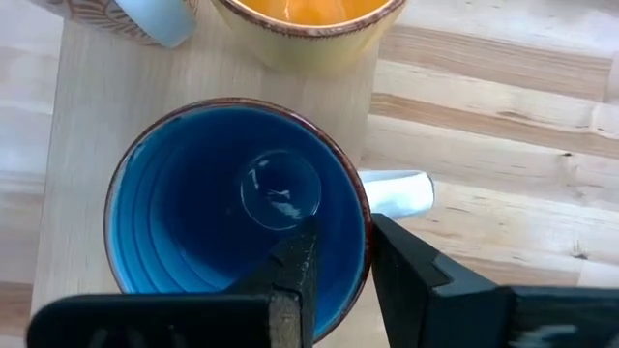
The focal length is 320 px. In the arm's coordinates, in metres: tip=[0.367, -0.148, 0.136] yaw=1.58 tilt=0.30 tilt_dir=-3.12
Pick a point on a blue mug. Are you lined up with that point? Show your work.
Blue mug: at (233, 169)
Spot straight below the gripper: (329, 187)
Offset right in the image ≈ -0.049 m
Offset up in the image ≈ 0.018 m
Image right, in the arm's axes = (cos(yaw), sin(yaw)) = (cos(1.58), sin(1.58)) = (-0.009, 1.000)
Image up, in the arm's axes = (-sin(yaw), cos(yaw)) = (-1.000, -0.009)
Move = offset right × image right + offset up × image up = -0.049 × (-0.009, 1.000) + 0.018 × (-1.000, -0.009) = (-0.018, -0.049) m
Goal = tip + move = (0.367, -0.148) + (-0.018, -0.049) = (0.349, -0.197) m
Distance to move = √((-0.018)² + (-0.049)²) = 0.052 m
Lined up (within 0.02 m)? 0.052 ≥ 0.02, so no
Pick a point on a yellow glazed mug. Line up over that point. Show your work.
Yellow glazed mug: at (295, 47)
Spot straight below the gripper: (329, 187)
Offset right in the image ≈ -0.017 m
Offset up in the image ≈ 0.063 m
Image right, in the arm's axes = (cos(yaw), sin(yaw)) = (cos(1.58), sin(1.58)) = (-0.009, 1.000)
Image up, in the arm's axes = (-sin(yaw), cos(yaw)) = (-1.000, -0.009)
Move = offset right × image right + offset up × image up = -0.017 × (-0.009, 1.000) + 0.063 × (-1.000, -0.009) = (-0.063, -0.018) m
Goal = tip + move = (0.367, -0.148) + (-0.063, -0.018) = (0.304, -0.166) m
Distance to move = √((-0.063)² + (-0.018)²) = 0.066 m
Lined up before moving (within 0.02 m)? 0.066 ≥ 0.02, so no
